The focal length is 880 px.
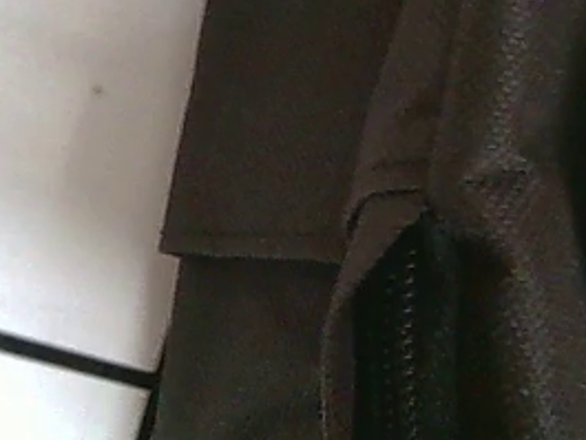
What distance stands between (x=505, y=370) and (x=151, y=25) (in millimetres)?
133

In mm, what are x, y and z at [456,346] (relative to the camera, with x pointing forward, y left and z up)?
(96, -18, -14)

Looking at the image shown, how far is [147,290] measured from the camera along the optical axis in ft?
0.633

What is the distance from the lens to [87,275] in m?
0.187

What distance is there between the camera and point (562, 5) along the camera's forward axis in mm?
103

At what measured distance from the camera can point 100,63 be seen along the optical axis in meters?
0.192

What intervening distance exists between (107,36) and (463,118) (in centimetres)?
11.9

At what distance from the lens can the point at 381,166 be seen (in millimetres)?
98

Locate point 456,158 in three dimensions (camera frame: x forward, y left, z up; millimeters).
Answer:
(93, -18, 7)

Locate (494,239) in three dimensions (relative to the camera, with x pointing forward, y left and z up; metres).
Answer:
(0.092, -0.021, -0.002)

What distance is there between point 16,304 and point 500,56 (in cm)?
12.1

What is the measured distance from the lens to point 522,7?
3.86 inches

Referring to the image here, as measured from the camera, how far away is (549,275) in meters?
0.094

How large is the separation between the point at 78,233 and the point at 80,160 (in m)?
0.016

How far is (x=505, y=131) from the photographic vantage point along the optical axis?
0.093 m

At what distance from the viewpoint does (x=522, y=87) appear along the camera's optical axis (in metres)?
0.096
